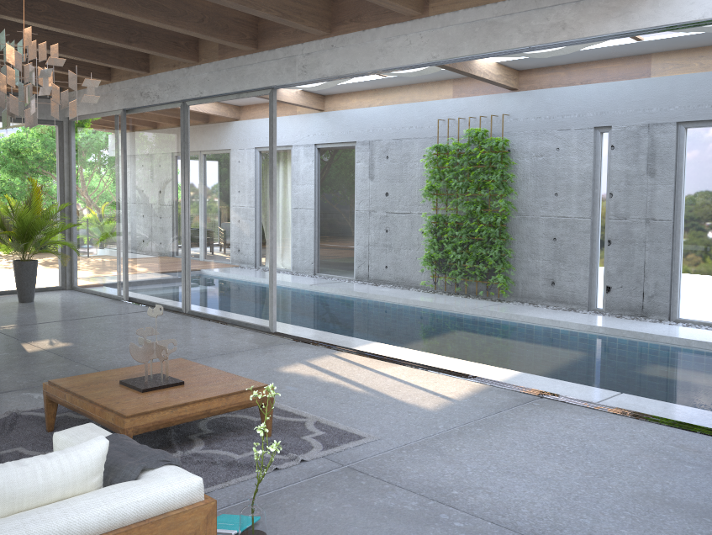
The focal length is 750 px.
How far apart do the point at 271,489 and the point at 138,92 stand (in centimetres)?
740

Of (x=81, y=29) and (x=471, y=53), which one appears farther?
(x=81, y=29)

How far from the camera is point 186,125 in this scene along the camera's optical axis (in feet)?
31.1

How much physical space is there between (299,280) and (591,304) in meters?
5.29

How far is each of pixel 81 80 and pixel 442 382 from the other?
7.83m

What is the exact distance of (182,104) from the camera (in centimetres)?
950

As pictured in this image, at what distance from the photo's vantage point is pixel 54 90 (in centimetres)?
404

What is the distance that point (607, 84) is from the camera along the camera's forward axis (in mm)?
9764

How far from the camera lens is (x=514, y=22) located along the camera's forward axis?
19.0ft

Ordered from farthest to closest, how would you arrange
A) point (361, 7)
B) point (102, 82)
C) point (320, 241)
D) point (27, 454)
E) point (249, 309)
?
1. point (320, 241)
2. point (102, 82)
3. point (249, 309)
4. point (361, 7)
5. point (27, 454)

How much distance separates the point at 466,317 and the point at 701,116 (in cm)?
380

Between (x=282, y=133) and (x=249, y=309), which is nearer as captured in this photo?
(x=249, y=309)

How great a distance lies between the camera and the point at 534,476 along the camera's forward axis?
14.0 feet

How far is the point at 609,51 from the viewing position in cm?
947

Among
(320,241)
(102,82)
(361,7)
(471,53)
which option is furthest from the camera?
(320,241)

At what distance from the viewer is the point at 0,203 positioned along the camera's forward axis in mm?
11190

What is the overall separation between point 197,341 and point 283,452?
11.9 feet

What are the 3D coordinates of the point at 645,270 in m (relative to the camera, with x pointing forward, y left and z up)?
(9.57, -3.70, -0.04)

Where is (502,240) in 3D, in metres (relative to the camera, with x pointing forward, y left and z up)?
(10.87, -2.13, 0.40)

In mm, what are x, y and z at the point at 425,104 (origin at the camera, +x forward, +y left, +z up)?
(11961, -1125, 2623)

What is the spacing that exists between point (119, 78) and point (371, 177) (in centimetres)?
454

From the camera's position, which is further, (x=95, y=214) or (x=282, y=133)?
(x=282, y=133)

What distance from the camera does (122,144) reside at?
10524 millimetres
